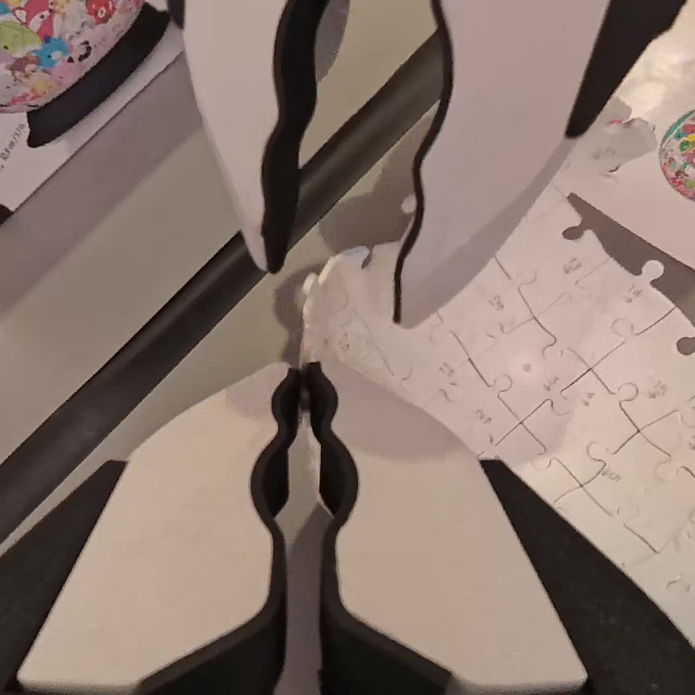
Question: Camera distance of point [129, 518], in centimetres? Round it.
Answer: 8

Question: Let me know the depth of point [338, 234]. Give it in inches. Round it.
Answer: 9

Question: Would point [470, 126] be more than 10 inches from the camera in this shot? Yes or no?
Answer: No

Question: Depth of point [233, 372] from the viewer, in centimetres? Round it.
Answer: 22

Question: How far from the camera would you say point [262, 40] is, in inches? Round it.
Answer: 5

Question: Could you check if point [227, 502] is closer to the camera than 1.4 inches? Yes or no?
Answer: No

